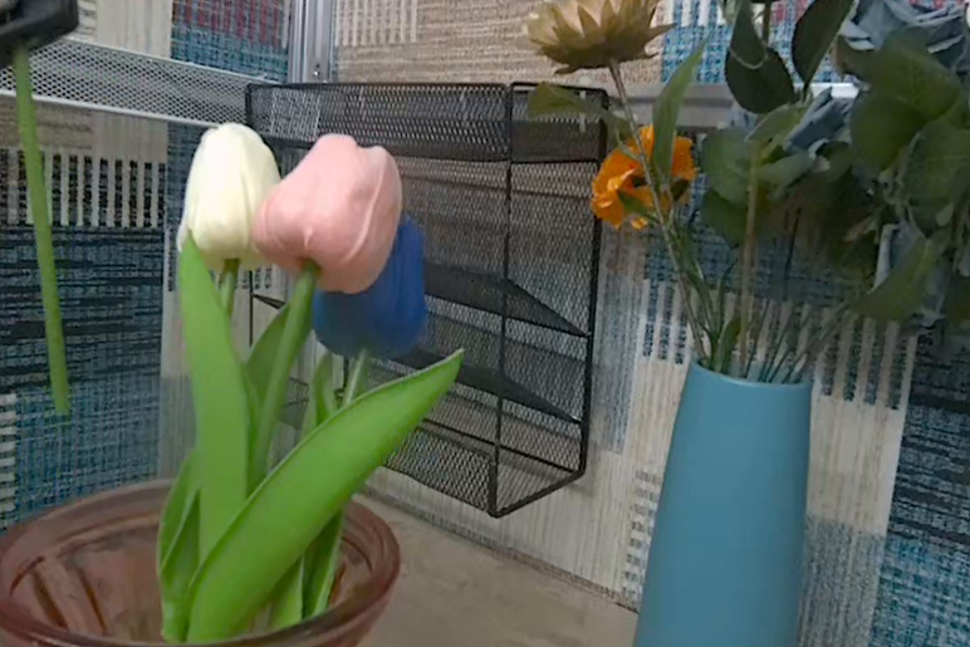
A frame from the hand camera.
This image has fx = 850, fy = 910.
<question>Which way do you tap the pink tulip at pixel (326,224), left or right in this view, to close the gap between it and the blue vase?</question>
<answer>right</answer>
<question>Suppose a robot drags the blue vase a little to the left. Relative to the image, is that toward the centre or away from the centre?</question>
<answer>toward the centre</answer>
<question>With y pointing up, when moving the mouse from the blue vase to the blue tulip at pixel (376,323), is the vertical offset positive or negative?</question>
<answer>positive</answer>
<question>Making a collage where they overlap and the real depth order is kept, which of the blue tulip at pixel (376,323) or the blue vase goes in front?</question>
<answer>the blue tulip</answer>
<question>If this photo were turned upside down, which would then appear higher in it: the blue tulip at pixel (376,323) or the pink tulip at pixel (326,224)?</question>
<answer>the blue tulip</answer>
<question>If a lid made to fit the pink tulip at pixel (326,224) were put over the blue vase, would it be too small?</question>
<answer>yes</answer>
